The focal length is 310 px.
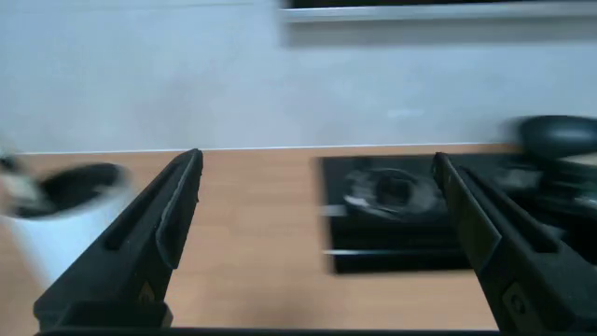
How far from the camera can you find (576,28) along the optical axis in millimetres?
691

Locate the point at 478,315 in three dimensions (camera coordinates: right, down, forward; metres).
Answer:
(0.288, 0.237, 0.475)

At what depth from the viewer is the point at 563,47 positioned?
72.8cm

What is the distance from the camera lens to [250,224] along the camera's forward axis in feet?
2.023

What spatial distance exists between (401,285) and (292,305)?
19.0cm

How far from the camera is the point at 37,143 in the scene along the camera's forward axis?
88.7cm

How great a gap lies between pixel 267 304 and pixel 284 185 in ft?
0.993

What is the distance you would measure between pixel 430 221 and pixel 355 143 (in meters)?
0.315

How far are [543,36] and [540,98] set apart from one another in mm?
168

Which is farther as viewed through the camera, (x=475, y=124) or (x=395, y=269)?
(x=475, y=124)

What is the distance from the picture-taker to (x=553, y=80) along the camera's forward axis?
0.776 m

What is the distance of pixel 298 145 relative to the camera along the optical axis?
891mm

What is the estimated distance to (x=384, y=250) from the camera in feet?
1.857

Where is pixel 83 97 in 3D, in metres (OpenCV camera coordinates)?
(-0.558, -0.180, 0.797)

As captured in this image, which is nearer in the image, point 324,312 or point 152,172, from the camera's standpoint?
point 324,312

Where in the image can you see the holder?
(57,219)

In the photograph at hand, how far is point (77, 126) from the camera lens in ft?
2.811
